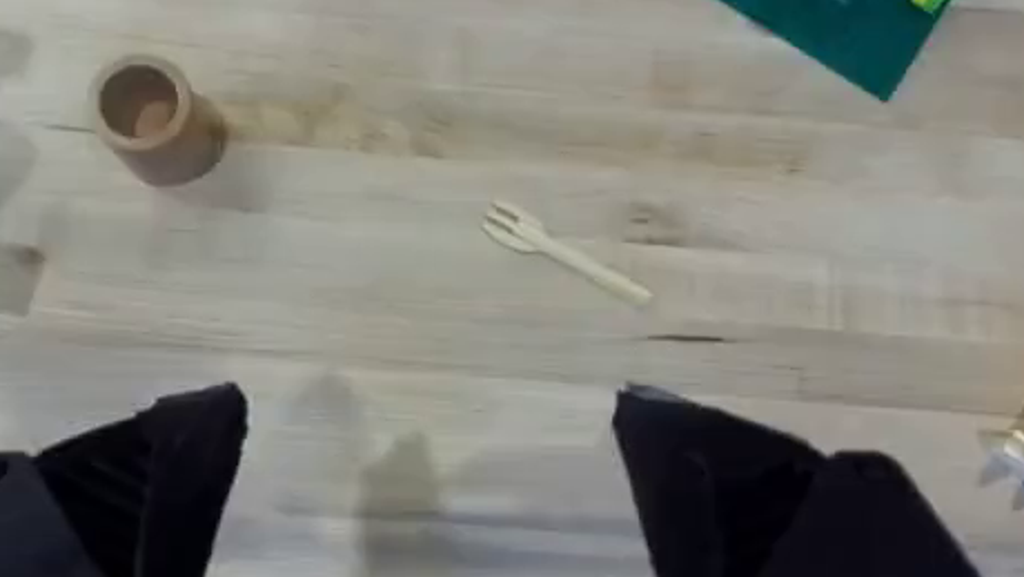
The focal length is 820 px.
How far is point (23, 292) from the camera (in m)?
0.49
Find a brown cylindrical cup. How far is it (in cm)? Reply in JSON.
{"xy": [156, 123], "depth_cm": 48.6}
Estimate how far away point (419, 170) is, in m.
0.51
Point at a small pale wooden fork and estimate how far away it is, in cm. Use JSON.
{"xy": [508, 226], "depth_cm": 50.5}
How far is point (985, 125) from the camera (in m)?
0.53
